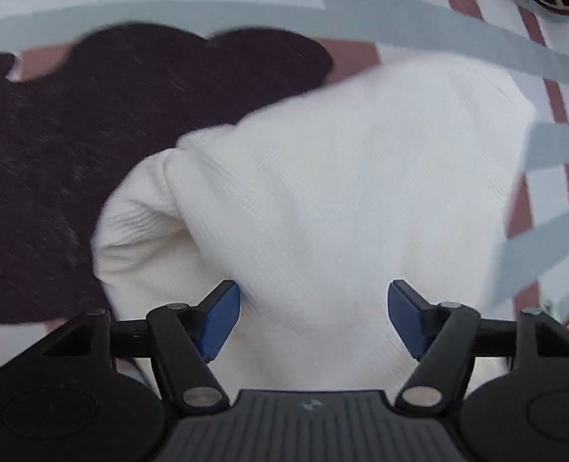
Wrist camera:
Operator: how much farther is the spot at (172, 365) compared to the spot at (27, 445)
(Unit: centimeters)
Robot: 2.9 cm
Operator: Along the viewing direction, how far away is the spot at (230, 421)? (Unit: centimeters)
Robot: 6.1 cm
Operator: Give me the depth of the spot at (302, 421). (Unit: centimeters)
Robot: 6.1 cm
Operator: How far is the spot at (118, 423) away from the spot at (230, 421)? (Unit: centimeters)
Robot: 2.1 cm
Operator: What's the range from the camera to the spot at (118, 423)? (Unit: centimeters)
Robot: 5.8 cm
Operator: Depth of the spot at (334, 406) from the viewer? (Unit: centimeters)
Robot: 6.5 cm
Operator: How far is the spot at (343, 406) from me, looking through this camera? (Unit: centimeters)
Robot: 6.4 cm
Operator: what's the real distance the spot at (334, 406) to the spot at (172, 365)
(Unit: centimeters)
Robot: 3.6 cm
